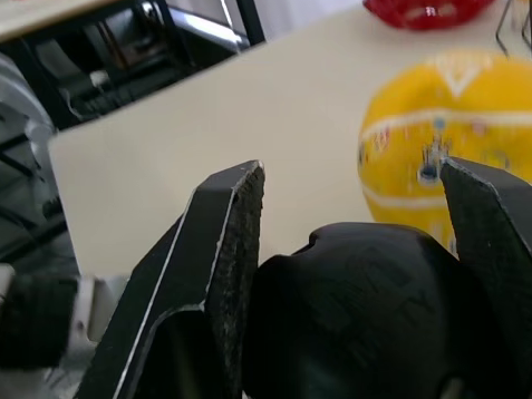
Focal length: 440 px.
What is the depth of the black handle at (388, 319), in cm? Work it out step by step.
True span: about 4.0 cm
Edge pixels: (249, 319), (491, 319)
Span in the image = 491 - 249 = 242 px
Distance from the camera = focal length * true span / span in the image = 440 * 4.0 / 242 = 7.3 cm
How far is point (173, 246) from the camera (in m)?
0.064
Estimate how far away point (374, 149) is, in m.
0.313
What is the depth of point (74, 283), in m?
0.295
